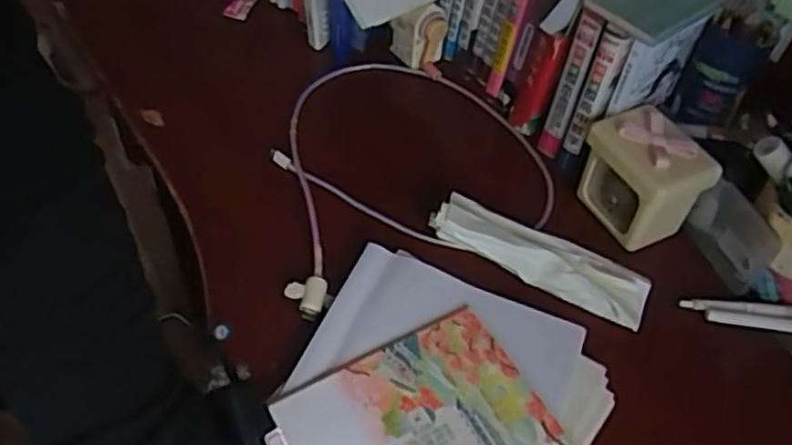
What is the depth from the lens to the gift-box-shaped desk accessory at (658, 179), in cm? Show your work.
Edges: (591, 129), (686, 219)
Physical size parallel to the image plane: about 11.5 cm
Apparent size = sqrt((686 - 591)^2 + (219 - 129)^2) = 131 px
Focal length: about 690 px
Distance from the camera = focal length * physical size / apparent size = 690 * 11.5 / 131 = 60.6 cm
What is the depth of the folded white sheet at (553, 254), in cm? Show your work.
Edges: (434, 211), (644, 308)
Physical size parallel to the image plane: about 19.5 cm
Apparent size = sqrt((644 - 434)^2 + (308 - 211)^2) = 231 px
Distance from the camera = focal length * physical size / apparent size = 690 * 19.5 / 231 = 58.2 cm
